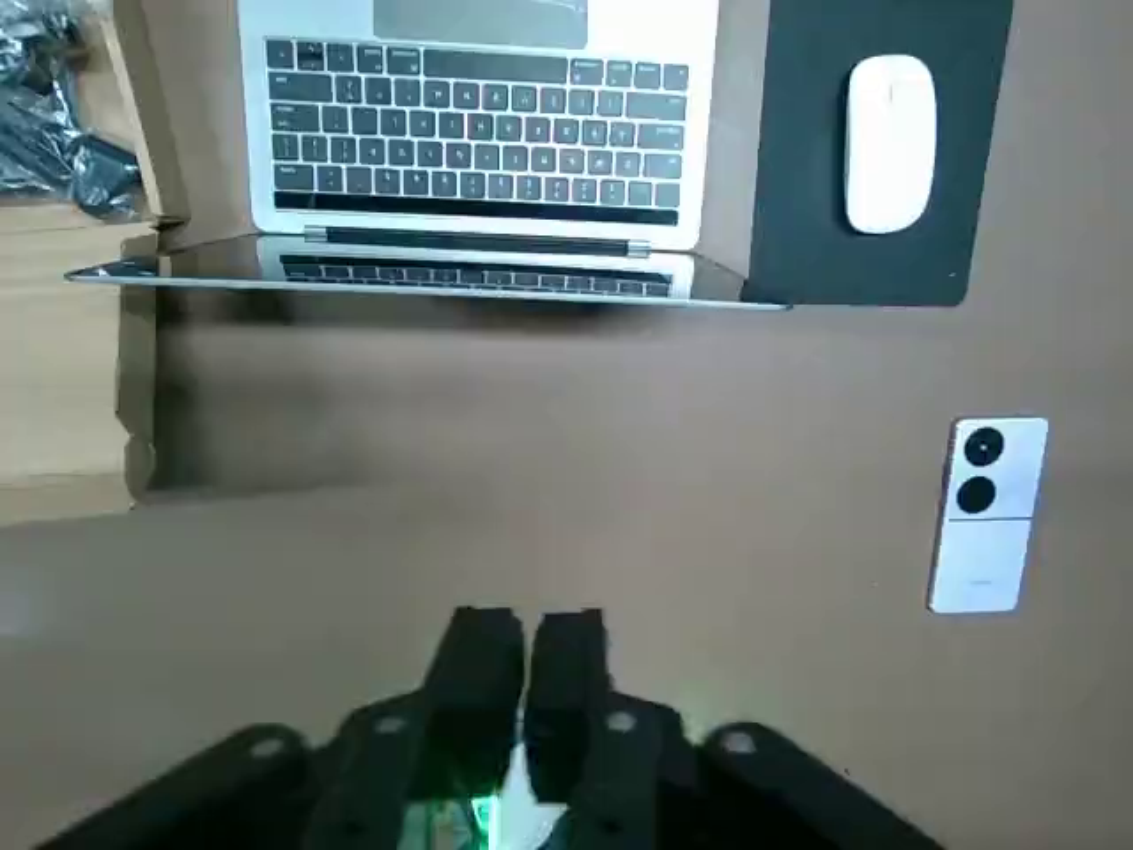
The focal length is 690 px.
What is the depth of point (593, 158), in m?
0.462
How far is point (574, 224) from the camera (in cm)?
47.3
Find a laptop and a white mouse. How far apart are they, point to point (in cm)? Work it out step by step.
Laptop: pixel (447, 146), depth: about 45.5 cm
White mouse: pixel (891, 123), depth: about 44.6 cm
Offset across the image: about 29.3 cm
Depth offset = 45.5 - 44.6 = 0.9 cm
Straight-line distance = sqrt(offset across the image^2 + depth offset^2) = sqrt(29.3^2 + 0.9^2) = 29.3 cm
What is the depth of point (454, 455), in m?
0.516
